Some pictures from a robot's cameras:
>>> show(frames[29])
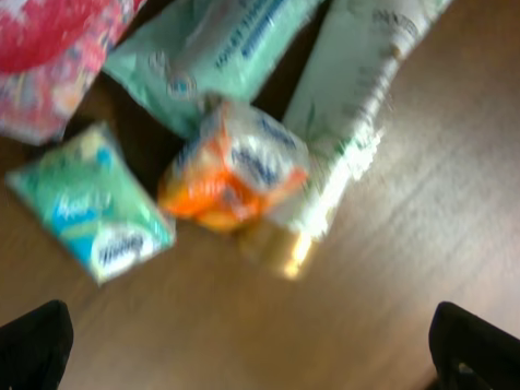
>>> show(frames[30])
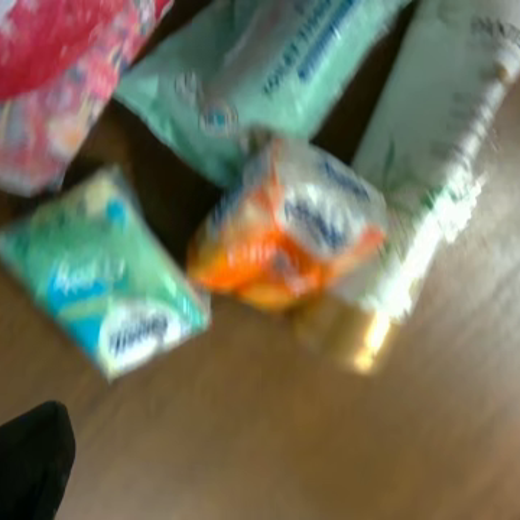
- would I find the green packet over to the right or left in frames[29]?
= left
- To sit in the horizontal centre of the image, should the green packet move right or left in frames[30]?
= right
